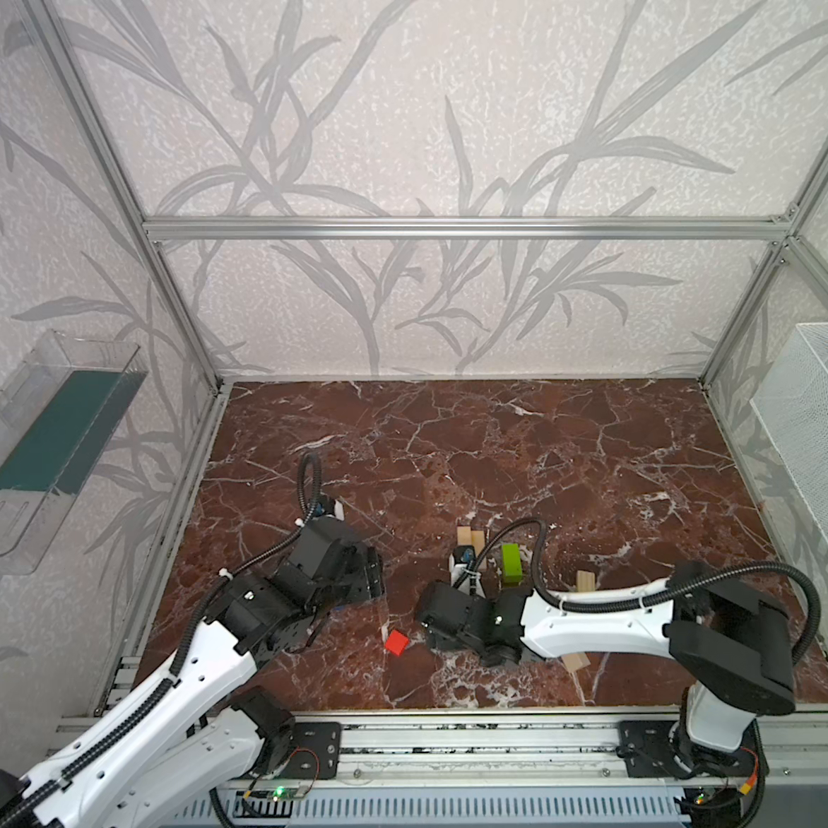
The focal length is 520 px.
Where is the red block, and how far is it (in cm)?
(396, 641), 84.9 cm
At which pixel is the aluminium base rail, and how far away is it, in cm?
(487, 751), 76.6 cm
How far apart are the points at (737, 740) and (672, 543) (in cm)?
40.0
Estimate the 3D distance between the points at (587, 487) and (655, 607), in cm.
57.6
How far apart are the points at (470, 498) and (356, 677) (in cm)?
38.2
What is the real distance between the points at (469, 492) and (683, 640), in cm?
62.0
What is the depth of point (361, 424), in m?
1.158
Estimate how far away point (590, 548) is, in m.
0.968
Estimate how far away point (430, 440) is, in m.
1.132
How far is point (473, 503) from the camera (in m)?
1.030
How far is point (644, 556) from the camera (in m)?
0.959
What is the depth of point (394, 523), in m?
0.995
